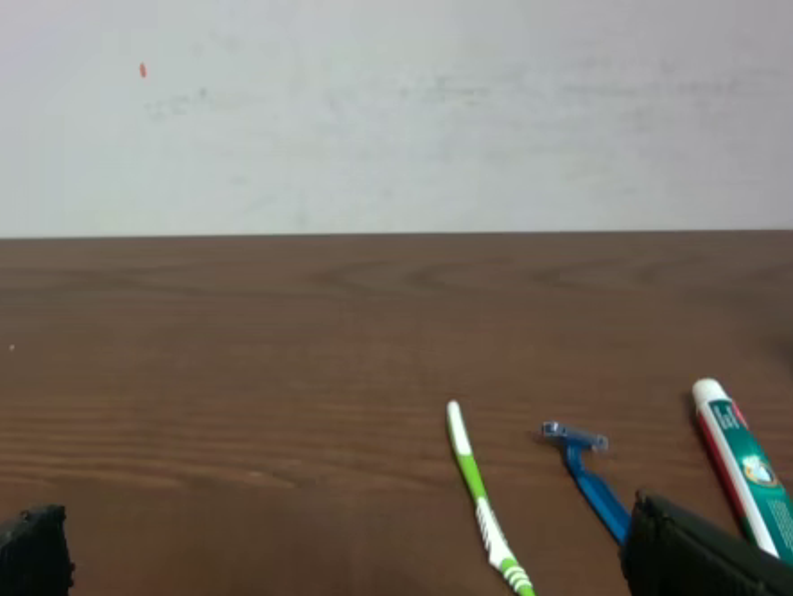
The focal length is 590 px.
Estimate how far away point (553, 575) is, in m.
0.270
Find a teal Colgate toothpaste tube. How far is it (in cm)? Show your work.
Position in the image: (779, 532)
Edge pixels: (734, 505), (777, 480)
Apparent size = sqrt((777 - 734)^2 + (505 - 480)^2) = 50 px
Physical size: about 2.5 cm
Depth = focal length * physical size / apparent size = 590 * 2.5 / 50 = 29.5 cm
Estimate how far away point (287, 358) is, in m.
0.427
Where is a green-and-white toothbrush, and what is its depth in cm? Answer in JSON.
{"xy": [499, 555], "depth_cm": 27.1}
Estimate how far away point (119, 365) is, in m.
0.427
